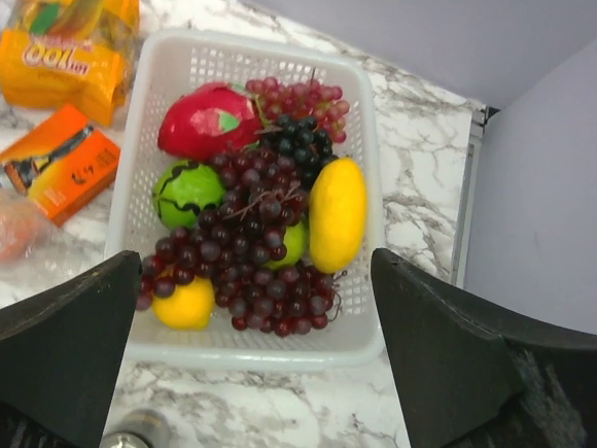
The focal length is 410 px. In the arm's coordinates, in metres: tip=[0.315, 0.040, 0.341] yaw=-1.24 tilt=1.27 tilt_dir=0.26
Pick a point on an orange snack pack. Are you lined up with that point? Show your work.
Orange snack pack: pixel (67, 50)
Going straight down, the gripper lands at: (204, 329)
Gap right in the picture ≈ -0.171 m
Gap up in the picture ≈ 0.293 m
Picture right, in the arm's axes = (cos(yaw), sin(yaw)) = (cos(-1.24), sin(-1.24)) = (0.325, -0.946)
Picture up, in the arm's axes = (-sin(yaw), cos(yaw)) = (0.946, 0.325)
Move = gap right × picture right + gap up × picture up = -0.171 × (0.325, -0.946) + 0.293 × (0.946, 0.325) = (0.222, 0.257) m
Target = tip + move = (0.315, 0.040) + (0.222, 0.257) = (0.537, 0.297) m
Length of the move = √(0.222² + 0.257²) = 0.340 m
Lined up (within 0.02 m)? 0.340 ≥ 0.02, so no
